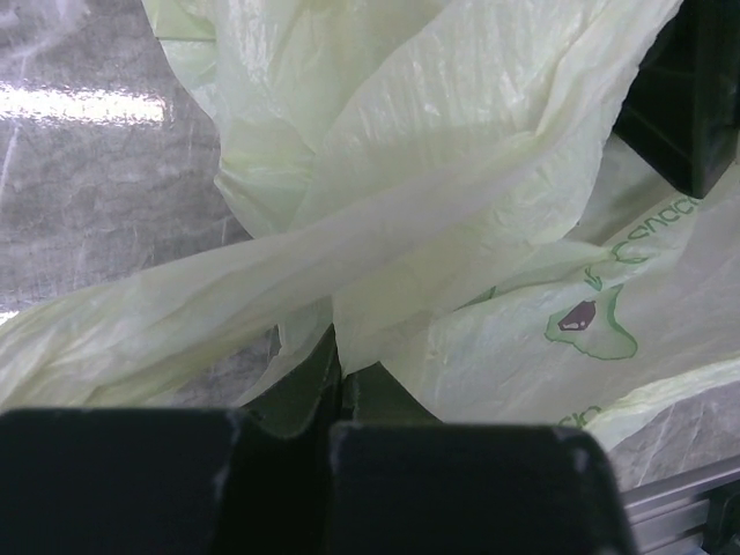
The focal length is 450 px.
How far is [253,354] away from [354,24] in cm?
13.9

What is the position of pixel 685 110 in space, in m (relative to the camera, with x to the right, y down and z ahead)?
(0.111, -0.060, 0.157)

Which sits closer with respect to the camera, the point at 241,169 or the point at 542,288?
the point at 241,169

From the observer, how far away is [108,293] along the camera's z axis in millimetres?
165

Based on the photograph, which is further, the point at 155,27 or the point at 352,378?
the point at 155,27

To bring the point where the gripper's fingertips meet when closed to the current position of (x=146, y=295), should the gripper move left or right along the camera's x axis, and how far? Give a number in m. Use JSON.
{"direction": "left", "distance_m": 0.076}

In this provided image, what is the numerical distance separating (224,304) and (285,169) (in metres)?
0.06

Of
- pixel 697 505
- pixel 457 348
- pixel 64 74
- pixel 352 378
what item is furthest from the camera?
pixel 697 505

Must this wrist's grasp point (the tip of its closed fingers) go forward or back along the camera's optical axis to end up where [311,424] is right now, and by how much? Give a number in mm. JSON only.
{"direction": "back", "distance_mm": 79}

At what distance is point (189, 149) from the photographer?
6.62 inches

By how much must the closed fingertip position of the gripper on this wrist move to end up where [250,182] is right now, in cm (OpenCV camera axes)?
(-4.0, -5.6, 2.5)

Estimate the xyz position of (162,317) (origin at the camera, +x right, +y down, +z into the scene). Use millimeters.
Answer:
(-75, 14, 165)

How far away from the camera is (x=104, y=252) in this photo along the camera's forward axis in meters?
0.17

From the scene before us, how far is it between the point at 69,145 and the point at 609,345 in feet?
0.85

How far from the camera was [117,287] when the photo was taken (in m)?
0.17

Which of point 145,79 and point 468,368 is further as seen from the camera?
point 468,368

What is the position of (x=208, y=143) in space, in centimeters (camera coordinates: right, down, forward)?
(-6.0, -5.2, 17.0)

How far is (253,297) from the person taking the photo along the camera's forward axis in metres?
0.16

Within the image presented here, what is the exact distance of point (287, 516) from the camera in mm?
57

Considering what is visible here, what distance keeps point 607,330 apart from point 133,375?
0.23 m

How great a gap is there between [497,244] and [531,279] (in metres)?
0.07

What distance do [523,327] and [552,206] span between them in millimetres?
83

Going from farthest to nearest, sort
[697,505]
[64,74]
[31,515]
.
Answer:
[697,505] → [64,74] → [31,515]

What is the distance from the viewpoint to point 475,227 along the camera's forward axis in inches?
6.04

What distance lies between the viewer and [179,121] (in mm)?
165

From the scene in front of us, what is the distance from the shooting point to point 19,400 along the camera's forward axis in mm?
161

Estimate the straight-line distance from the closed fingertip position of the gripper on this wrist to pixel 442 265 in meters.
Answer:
0.04
